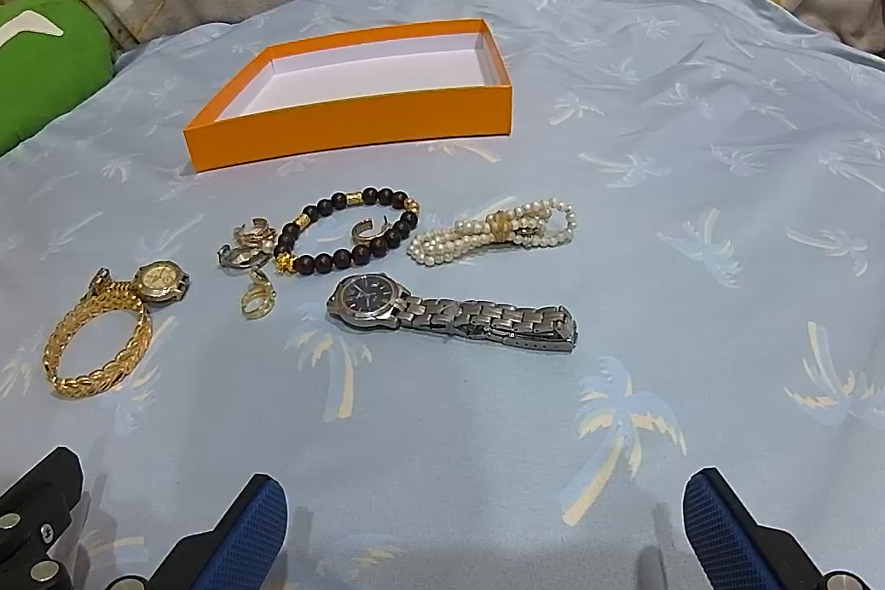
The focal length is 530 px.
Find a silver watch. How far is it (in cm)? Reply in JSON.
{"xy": [367, 301], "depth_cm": 19.1}
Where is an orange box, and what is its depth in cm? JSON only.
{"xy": [344, 78], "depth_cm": 39.8}
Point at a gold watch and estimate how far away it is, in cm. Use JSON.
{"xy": [159, 282], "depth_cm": 20.1}
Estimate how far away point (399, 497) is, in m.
0.141
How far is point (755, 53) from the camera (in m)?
0.451
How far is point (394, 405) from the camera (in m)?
0.165
